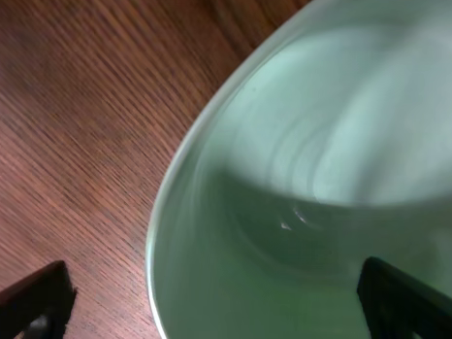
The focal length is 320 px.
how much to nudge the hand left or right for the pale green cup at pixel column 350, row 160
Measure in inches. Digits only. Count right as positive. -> 1.7
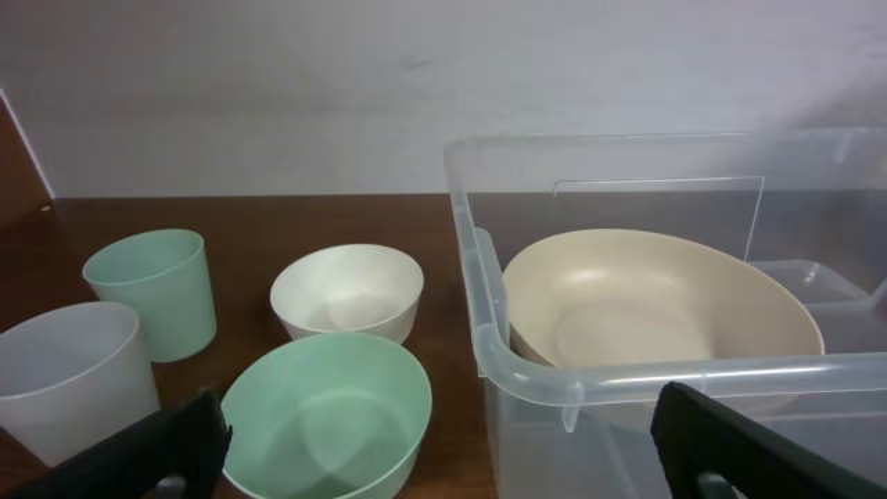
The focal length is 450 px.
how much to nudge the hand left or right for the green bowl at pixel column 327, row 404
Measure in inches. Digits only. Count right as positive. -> -3.1
